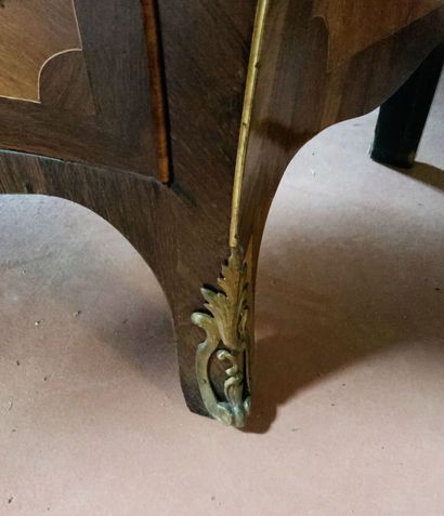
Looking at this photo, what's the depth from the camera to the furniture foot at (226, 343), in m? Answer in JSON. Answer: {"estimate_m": 0.645}
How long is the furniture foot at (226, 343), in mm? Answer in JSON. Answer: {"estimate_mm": 130}
